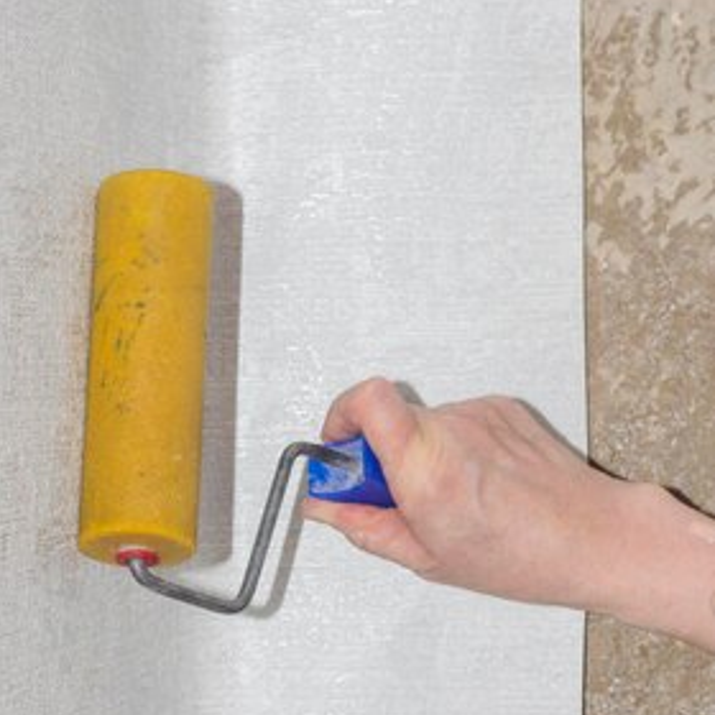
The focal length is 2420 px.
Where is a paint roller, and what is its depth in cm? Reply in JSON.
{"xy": [169, 391], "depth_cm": 108.1}
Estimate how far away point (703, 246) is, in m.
1.20
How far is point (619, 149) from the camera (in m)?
1.21
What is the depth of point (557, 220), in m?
1.21
